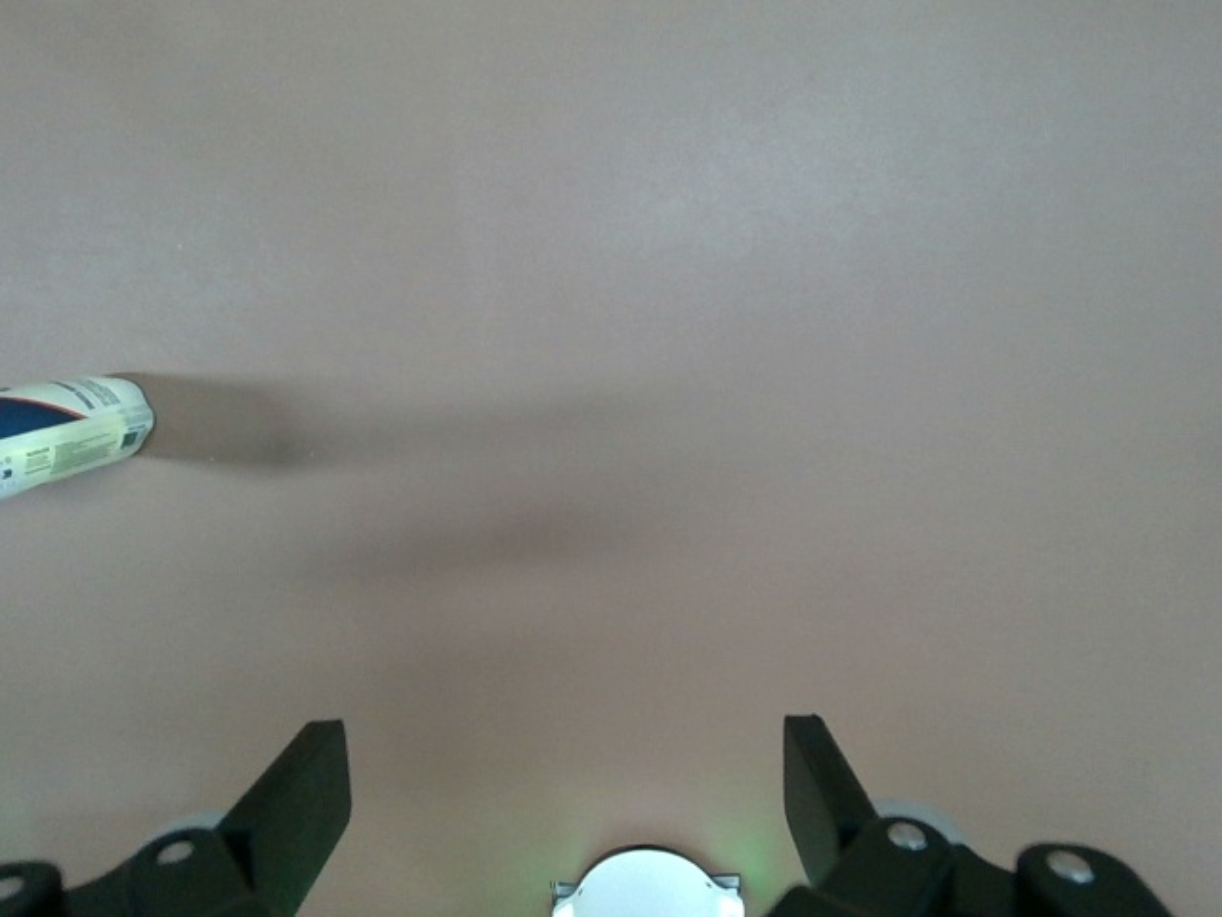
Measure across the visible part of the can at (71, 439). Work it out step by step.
Actual size ≈ 7.0 cm
Edges: (53, 383), (82, 470)
Apparent size = sqrt((82 - 53)^2 + (470 - 383)^2) = 92 px
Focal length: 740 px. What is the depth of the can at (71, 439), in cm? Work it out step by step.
Depth = focal length * actual size / apparent size = 740 * 7.0 / 92 = 56.3 cm
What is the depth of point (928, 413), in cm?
60.6
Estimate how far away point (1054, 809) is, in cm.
68.5
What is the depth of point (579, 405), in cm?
61.9
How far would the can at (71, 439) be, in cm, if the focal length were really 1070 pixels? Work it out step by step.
Depth = focal length * actual size / apparent size = 1070 * 7.0 / 92 = 81.4 cm
